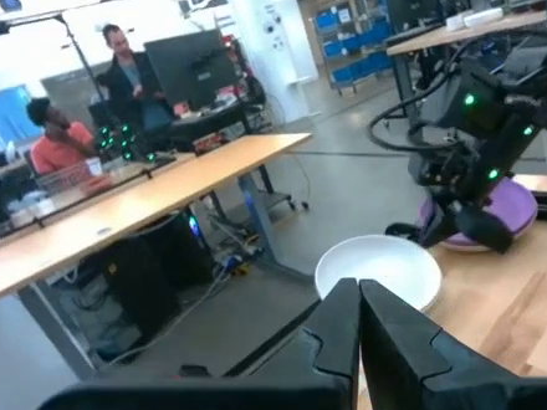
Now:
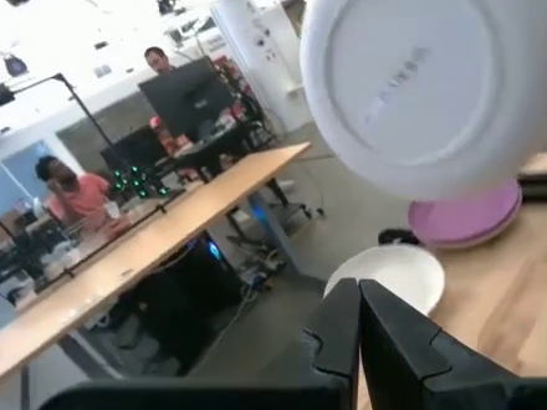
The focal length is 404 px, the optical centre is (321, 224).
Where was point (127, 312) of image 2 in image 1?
[95, 272]
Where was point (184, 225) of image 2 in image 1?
[169, 194]
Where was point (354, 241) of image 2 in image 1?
[336, 239]
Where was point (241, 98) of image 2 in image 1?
[247, 78]
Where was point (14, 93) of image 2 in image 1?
[9, 27]
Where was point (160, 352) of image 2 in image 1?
[123, 318]
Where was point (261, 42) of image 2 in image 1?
[271, 29]
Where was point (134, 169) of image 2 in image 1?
[125, 129]
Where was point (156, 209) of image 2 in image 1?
[141, 173]
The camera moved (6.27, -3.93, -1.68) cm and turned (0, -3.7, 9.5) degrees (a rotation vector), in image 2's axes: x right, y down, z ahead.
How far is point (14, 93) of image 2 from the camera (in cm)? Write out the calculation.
Match in image 1: (9, 27)
Lens distortion: small
Without the rotation = (9, 27) rotated by (0, 3.7, -9.5) degrees = (22, 86)
Shift in x = 22 - 14 = 8 px, too small to triangulate
Depth ~ 256.9 cm
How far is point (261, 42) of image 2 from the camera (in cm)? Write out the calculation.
Match in image 1: (271, 29)
Lens distortion: small
Without the rotation = (271, 29) rotated by (0, 3.7, -9.5) degrees = (266, 39)
Shift in x = 266 - 261 = 5 px, too small to triangulate
Depth ~ 548.2 cm
